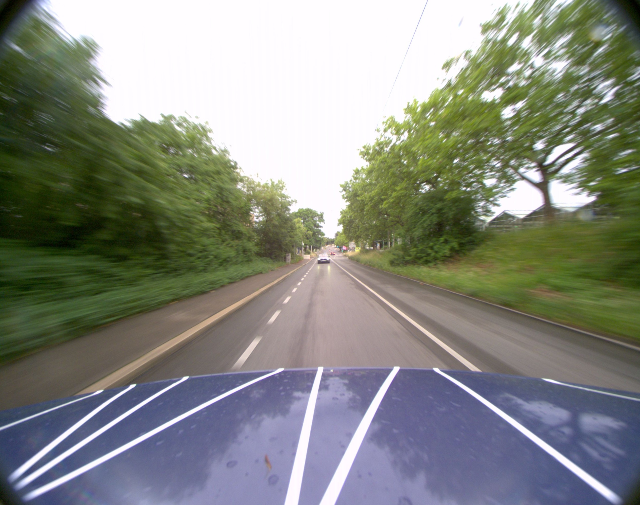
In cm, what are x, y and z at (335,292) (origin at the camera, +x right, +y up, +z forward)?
(60, -154, 923)

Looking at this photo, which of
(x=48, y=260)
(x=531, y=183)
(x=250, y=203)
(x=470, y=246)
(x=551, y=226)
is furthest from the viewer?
(x=250, y=203)

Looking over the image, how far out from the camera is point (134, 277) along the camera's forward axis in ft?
19.3

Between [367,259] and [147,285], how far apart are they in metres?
27.0

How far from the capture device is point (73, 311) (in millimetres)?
4031

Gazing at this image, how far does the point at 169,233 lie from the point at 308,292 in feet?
19.3

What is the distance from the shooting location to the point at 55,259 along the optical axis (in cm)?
502

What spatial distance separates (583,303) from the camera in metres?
5.36

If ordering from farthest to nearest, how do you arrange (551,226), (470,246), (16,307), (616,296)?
(470,246) → (551,226) → (616,296) → (16,307)

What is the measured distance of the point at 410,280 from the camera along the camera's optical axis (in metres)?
13.6

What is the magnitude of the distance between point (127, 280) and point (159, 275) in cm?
116

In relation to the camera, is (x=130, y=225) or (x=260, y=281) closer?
(x=130, y=225)

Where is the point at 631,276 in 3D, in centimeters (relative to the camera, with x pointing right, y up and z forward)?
(753, -52, 546)

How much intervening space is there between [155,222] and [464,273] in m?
11.6

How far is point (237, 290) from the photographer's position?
9348 mm

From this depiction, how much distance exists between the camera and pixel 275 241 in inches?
993

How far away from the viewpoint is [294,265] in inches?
1027

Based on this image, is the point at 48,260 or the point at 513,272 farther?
the point at 513,272

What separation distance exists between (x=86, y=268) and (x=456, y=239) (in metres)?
16.4

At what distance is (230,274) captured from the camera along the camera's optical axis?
10.7m

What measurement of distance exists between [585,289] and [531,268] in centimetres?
319

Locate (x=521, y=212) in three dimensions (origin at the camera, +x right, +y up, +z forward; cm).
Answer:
(2972, 623, 3339)
